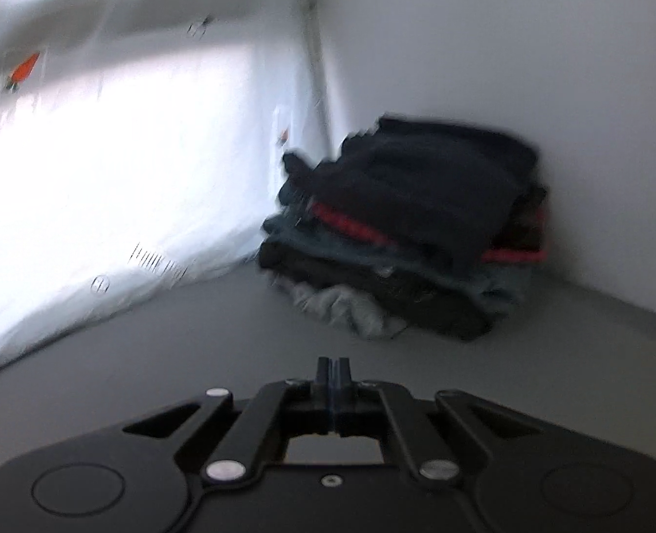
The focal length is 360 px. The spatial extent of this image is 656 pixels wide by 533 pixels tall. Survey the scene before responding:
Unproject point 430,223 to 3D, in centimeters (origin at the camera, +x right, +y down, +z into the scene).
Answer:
(10.3, -4.3, 35.5)

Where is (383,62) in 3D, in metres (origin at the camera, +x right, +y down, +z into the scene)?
(0.097, -0.364, 0.573)

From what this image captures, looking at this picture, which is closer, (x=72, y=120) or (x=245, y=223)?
(x=72, y=120)

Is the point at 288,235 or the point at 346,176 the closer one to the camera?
the point at 346,176

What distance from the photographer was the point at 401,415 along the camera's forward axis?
0.246ft

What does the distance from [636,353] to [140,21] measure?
784 millimetres

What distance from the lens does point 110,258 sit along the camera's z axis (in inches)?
19.99

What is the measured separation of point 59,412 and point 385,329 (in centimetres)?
41.4

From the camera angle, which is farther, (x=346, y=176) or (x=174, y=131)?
(x=174, y=131)

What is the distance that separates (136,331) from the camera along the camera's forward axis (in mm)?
479

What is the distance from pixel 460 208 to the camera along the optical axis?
34.4 cm

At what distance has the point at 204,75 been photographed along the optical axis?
499mm

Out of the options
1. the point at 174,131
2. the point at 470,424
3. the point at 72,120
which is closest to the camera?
the point at 470,424

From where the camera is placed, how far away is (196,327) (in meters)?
0.477

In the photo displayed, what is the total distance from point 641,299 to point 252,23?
74.3 centimetres

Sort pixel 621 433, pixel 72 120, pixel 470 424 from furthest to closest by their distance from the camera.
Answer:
pixel 72 120
pixel 621 433
pixel 470 424

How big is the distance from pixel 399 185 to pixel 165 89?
1.256ft

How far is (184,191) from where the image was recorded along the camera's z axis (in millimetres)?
549

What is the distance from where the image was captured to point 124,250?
1.704 ft

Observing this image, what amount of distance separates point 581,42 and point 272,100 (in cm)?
50.1

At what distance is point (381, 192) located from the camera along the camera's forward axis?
37.8cm

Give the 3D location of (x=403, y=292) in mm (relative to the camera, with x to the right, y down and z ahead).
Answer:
(85, 29, 408)

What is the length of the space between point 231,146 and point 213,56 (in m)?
0.159
